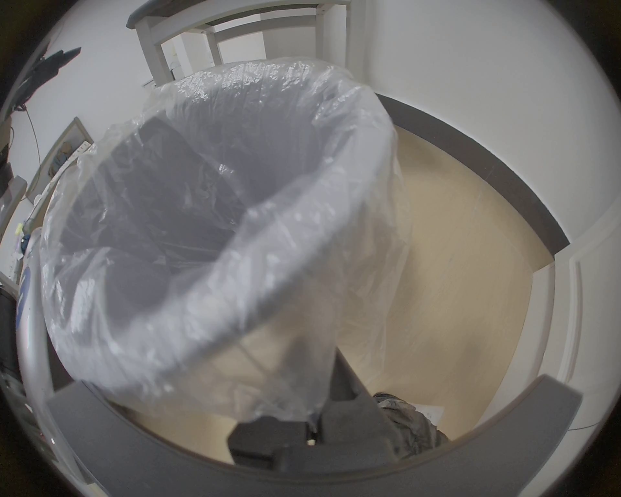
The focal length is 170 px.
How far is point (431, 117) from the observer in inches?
15.55

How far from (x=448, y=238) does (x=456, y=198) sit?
0.150 metres

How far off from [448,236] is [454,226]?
43 millimetres

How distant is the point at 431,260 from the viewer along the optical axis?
0.267 m

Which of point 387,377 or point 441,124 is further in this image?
point 441,124

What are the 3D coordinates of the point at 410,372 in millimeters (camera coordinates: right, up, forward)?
(146, -180, 189)

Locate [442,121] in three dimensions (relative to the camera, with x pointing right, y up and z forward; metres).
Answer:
(0.437, 0.422, 0.377)

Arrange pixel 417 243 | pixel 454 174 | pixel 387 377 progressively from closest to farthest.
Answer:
pixel 387 377, pixel 417 243, pixel 454 174

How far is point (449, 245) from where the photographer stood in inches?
10.93

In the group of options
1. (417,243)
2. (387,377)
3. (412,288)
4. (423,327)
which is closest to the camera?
(387,377)

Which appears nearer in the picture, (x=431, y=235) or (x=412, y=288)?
(x=412, y=288)

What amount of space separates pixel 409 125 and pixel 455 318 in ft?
2.103

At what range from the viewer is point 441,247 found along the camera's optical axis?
277 mm

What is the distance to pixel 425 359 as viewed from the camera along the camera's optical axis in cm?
19.4

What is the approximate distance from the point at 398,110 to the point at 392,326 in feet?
2.309

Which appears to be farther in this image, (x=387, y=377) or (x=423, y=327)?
(x=423, y=327)

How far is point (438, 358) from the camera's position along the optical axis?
0.629ft

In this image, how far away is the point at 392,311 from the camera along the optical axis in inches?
9.20

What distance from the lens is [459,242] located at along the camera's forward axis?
0.915ft

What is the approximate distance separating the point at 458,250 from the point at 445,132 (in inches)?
17.30

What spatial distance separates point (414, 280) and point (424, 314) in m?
0.059

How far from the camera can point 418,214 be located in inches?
12.38

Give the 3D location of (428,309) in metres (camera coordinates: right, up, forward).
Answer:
(0.191, -0.097, 0.229)
